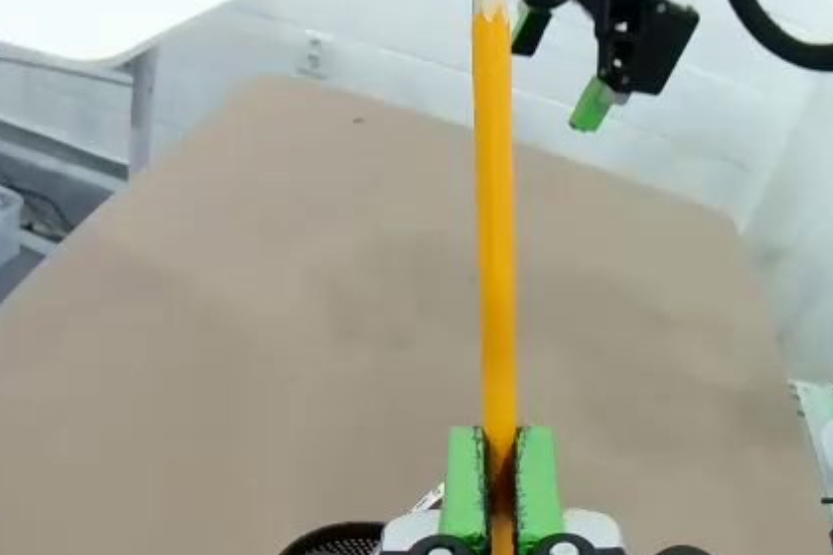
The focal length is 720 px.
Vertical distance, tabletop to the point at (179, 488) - 0.000 metres
